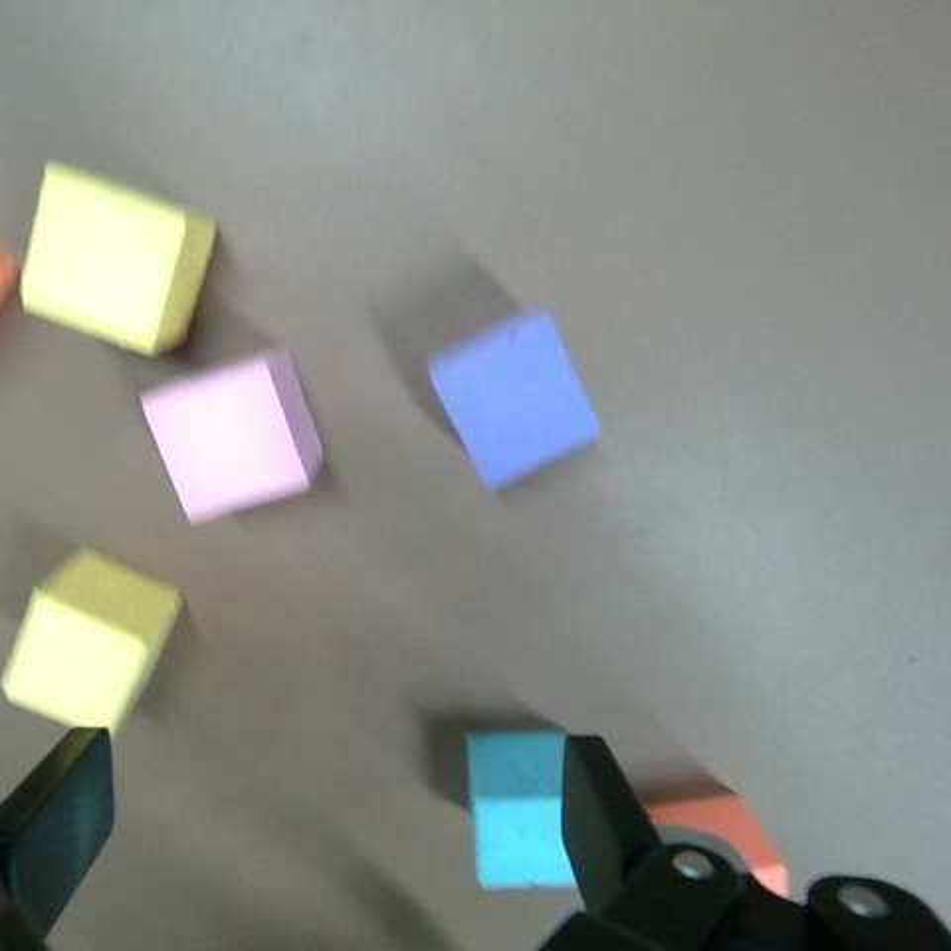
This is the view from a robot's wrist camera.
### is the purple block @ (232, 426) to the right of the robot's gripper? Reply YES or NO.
NO.

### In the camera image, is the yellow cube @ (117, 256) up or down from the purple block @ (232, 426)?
up

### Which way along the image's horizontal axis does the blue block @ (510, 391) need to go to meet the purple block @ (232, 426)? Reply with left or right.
left

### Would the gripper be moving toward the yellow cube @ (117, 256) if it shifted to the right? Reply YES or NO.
NO.

